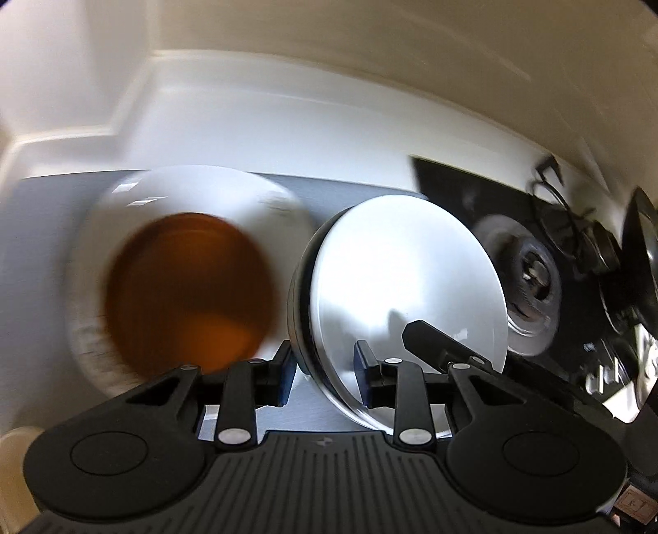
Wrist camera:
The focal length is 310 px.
depth reading for pixel [191, 219] ... 10 in
pixel [283, 220] ↔ pixel [265, 65] distance ... 9 in
pixel [328, 166] depth (from camera) ... 13 in
pixel [276, 176] distance from pixel [512, 409] ... 12 in
pixel [265, 65] rearward offset from pixel [283, 220] ... 2 in
estimated depth of pixel [427, 211] ... 6 in
pixel [276, 176] distance from viewpoint ... 12 in
